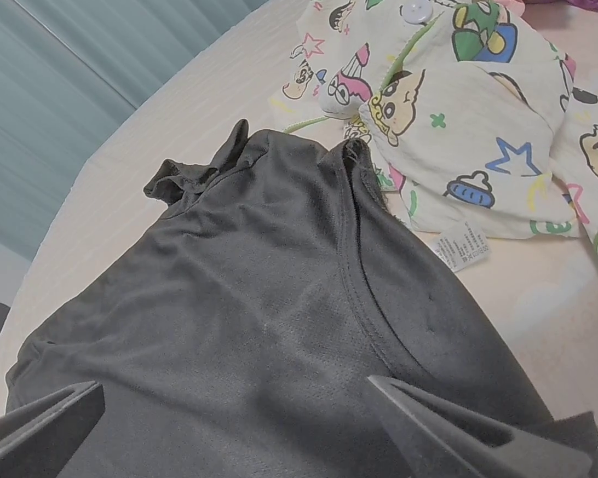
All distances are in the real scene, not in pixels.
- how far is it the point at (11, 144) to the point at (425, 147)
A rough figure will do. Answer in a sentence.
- Measured in 3D, the distance from the point at (11, 144) to the point at (425, 147) is 207 cm.
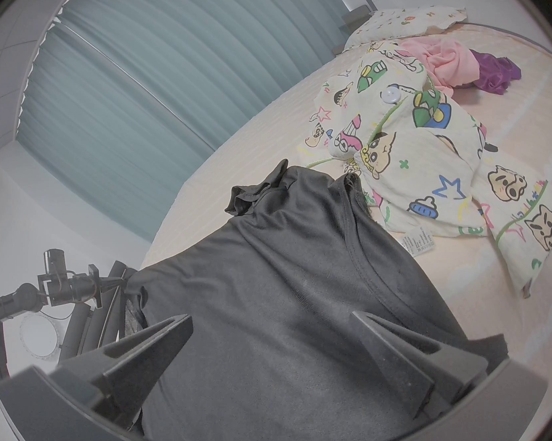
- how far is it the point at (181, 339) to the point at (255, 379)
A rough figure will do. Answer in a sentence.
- Measured in 3D, the distance from the point at (181, 339) to the point at (255, 379) is 11 cm.
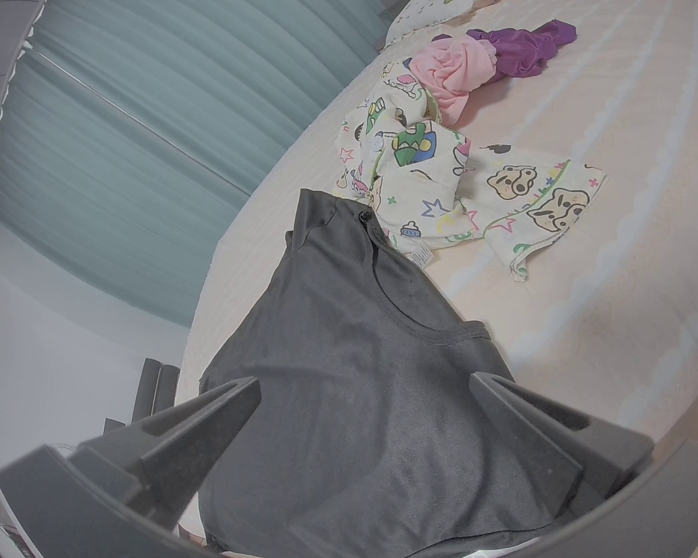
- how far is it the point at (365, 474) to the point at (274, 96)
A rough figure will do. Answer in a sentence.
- Measured in 3D, the distance from the point at (365, 474) to the point at (274, 96) is 171 cm.
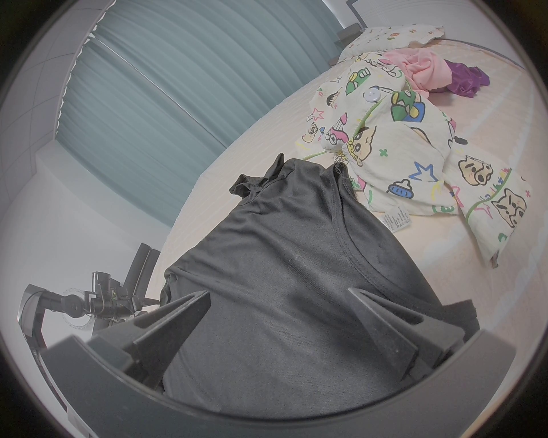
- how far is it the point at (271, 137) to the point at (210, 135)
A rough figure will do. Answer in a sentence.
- Measured in 3D, the distance from the point at (271, 137) to the point at (210, 135) is 119 cm.
